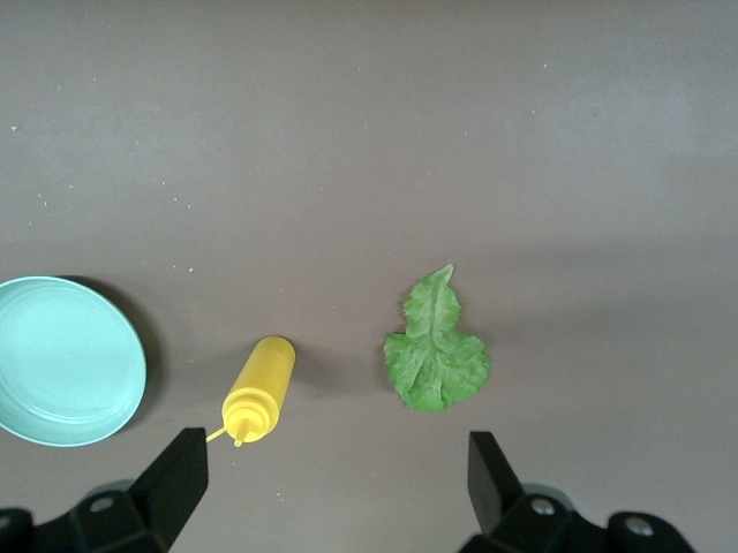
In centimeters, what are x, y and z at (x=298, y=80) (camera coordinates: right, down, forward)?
(-7.4, -19.9, 44.6)

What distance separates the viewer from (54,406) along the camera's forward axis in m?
0.512

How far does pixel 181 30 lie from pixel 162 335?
0.320m

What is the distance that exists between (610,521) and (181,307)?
477 millimetres

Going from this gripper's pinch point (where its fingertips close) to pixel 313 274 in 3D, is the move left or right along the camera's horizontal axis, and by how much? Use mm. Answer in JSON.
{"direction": "left", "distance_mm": 53}

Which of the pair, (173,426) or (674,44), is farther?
(173,426)

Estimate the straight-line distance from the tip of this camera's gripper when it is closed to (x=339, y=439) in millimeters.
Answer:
393

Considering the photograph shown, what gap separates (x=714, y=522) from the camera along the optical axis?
56.2 cm

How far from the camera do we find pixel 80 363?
0.502 meters

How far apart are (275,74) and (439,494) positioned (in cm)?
51.8

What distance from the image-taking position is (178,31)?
17.14 inches

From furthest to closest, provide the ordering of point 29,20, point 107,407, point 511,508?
point 107,407 > point 29,20 > point 511,508

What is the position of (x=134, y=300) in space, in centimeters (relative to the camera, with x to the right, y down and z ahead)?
(-26.4, 2.4, 49.3)

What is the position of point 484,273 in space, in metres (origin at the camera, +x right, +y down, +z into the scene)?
(0.124, -0.005, 0.491)

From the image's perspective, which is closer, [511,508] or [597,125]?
[511,508]

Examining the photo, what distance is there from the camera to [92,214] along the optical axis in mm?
472

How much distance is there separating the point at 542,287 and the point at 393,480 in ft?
0.964

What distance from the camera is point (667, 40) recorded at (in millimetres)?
442

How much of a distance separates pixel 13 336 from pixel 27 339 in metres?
0.015

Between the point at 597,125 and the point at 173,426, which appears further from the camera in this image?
the point at 173,426

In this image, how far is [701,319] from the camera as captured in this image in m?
0.504

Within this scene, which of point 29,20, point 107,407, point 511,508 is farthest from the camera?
point 107,407

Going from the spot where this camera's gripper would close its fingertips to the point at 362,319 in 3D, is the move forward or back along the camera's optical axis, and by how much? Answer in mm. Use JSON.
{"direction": "forward", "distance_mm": 337}

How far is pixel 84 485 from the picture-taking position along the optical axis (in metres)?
0.542

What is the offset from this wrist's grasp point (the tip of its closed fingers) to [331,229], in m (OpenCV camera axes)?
(-0.032, -0.112, 0.315)

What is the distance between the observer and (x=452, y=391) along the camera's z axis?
1.684ft

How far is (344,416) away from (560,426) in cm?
26.0
